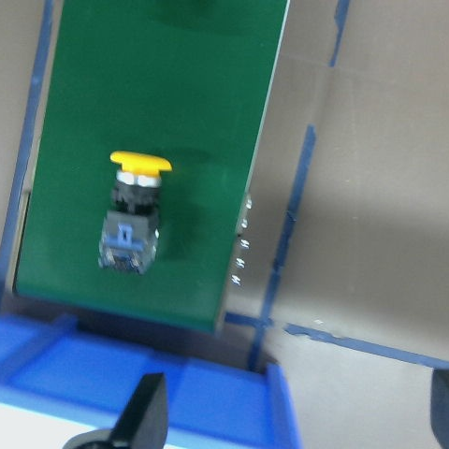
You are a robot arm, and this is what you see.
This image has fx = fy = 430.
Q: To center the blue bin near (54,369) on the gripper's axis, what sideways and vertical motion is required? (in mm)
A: In the gripper's frame, pointing the fingers straight at the blue bin near (54,369) calls for a shift of 167 millimetres to the left and 67 millimetres down.
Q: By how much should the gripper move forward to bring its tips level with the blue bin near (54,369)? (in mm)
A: Ignoring sideways offset, the blue bin is ahead of the fingertips along the gripper's pointing direction by 156 millimetres.
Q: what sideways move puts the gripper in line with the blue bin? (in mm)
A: Measured left/right from the fingertips, the blue bin sits 167 millimetres to the left.
